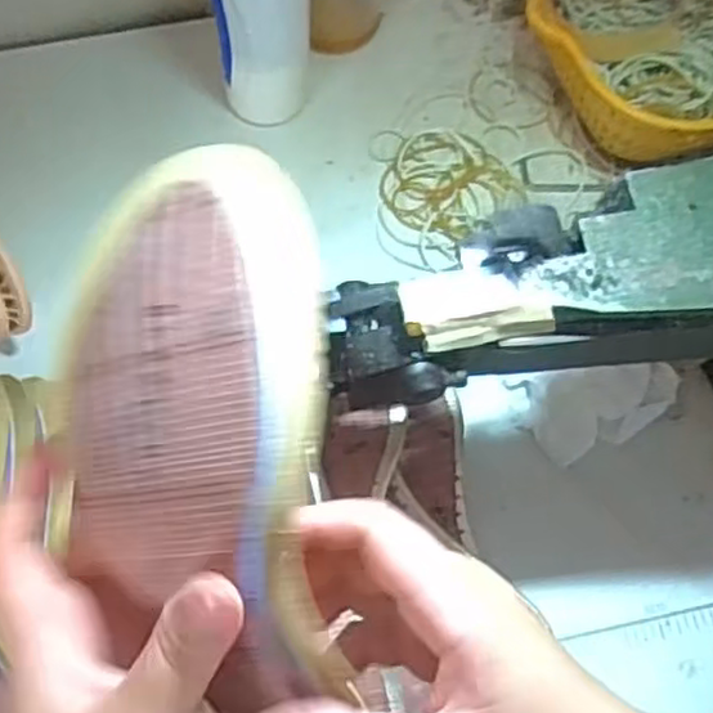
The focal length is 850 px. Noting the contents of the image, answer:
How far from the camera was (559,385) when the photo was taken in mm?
505

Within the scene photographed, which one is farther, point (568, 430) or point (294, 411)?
point (568, 430)

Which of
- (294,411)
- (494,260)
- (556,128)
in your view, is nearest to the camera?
(294,411)

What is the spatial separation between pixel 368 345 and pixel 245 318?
11.1 cm

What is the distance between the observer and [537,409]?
50.7cm

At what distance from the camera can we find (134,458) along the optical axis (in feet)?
0.840

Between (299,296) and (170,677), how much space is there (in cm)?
11.3

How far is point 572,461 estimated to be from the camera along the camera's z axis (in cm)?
50.1

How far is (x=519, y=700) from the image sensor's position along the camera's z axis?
25.3 cm

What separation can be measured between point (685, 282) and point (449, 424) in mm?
173

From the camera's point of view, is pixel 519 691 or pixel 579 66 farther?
pixel 579 66

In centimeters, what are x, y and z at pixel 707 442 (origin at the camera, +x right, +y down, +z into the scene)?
(20.7, 5.1, 50.7)

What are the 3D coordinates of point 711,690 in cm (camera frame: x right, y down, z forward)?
(19.1, 18.1, 45.9)

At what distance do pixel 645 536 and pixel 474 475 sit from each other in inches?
4.01

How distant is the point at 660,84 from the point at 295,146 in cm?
23.0

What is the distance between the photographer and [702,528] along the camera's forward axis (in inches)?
19.22

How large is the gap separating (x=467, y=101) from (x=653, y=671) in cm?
37.5

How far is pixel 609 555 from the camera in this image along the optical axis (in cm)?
48.8

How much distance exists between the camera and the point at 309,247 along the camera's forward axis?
0.249 m

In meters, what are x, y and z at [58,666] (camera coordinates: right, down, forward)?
(-0.091, 0.095, 0.256)

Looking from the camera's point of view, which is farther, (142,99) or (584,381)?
(142,99)

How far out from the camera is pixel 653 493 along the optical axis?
495mm

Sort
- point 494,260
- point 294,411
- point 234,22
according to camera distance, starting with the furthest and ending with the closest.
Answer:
point 234,22 > point 494,260 > point 294,411
